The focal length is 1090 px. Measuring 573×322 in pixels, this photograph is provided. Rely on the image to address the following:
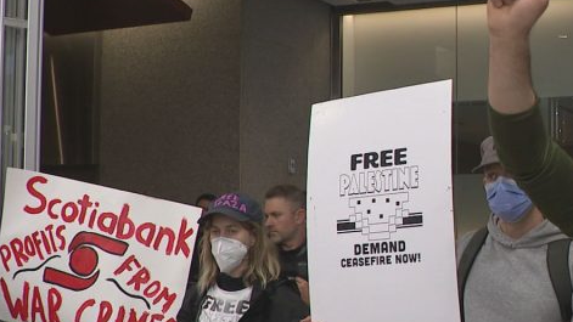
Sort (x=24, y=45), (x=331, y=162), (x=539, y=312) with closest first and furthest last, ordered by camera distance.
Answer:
(x=539, y=312) < (x=331, y=162) < (x=24, y=45)

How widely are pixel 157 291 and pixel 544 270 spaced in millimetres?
1533

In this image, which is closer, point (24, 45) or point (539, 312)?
point (539, 312)

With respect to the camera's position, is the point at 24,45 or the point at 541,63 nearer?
the point at 24,45

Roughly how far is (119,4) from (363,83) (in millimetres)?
4171

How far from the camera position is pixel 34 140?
4.26 meters

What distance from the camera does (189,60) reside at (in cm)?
1042

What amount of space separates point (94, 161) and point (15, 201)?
21.6ft

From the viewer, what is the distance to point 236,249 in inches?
150

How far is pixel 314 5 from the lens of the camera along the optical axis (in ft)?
37.5

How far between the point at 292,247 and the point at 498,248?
182 cm

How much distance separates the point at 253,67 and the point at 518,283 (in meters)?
7.63

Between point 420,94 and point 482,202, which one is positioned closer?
point 420,94

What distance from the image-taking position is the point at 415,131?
321 cm

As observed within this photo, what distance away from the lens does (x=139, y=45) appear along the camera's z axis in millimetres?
10763

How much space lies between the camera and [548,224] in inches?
121

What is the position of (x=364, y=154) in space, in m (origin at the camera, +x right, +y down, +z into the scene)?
(0.24, -0.02, 3.34)

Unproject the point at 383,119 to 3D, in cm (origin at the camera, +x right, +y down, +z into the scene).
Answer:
(30, -13, 331)

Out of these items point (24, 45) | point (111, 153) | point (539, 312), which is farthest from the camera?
point (111, 153)

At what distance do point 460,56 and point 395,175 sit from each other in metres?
8.29

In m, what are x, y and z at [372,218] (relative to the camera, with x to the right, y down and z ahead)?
(0.26, 0.17, 3.31)

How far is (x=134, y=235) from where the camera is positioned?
401 cm

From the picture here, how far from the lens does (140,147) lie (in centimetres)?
1060
